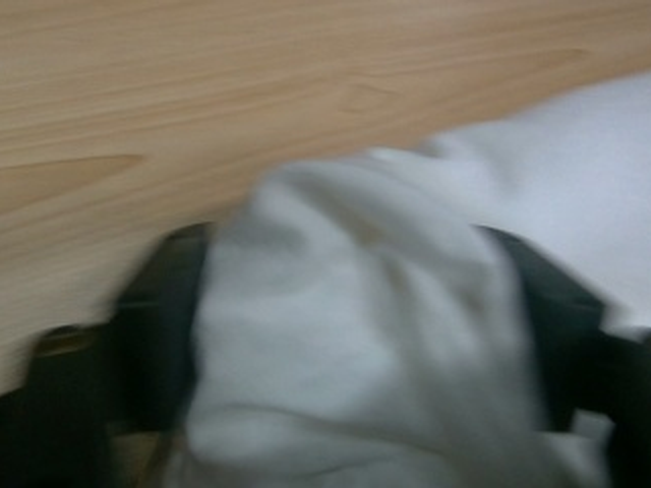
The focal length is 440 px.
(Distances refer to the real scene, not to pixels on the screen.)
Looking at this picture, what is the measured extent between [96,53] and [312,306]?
0.11m

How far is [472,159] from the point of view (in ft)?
0.42

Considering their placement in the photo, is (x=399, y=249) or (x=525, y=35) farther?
(x=525, y=35)

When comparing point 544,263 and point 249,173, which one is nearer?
point 544,263

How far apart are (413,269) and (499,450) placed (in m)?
0.04

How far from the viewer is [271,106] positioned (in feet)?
0.45

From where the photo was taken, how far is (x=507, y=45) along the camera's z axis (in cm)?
17.4

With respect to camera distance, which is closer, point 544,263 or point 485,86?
point 544,263

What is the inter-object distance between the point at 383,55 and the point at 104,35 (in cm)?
9.3

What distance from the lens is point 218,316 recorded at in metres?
0.09

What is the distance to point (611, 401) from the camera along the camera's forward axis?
66 millimetres

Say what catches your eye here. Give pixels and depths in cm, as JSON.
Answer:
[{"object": "white cloth", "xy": [354, 306], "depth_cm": 9.0}]

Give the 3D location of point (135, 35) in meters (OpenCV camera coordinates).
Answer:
(-0.062, -0.068, 0.139)

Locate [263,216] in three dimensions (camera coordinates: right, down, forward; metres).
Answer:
(-0.014, -0.006, 0.096)

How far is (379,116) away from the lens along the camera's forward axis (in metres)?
0.14

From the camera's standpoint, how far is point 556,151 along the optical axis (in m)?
0.14

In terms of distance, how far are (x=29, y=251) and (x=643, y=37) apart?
0.24 metres

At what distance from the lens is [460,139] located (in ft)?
0.44
